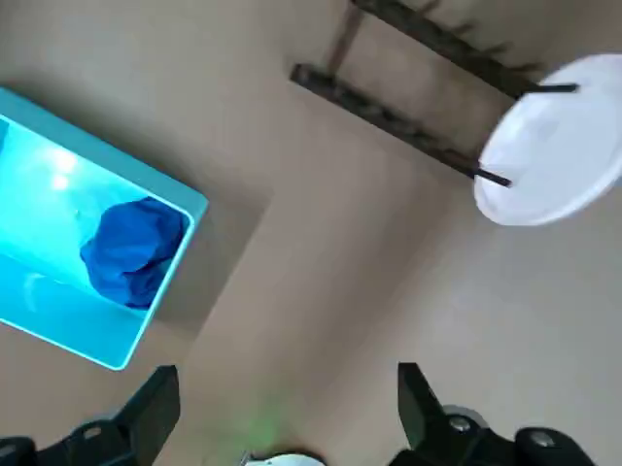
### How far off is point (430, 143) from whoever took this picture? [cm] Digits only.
47

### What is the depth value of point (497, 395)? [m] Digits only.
0.61

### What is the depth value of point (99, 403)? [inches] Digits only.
24

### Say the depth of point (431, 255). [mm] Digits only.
530

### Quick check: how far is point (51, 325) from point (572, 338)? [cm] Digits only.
74

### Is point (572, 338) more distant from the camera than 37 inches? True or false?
false

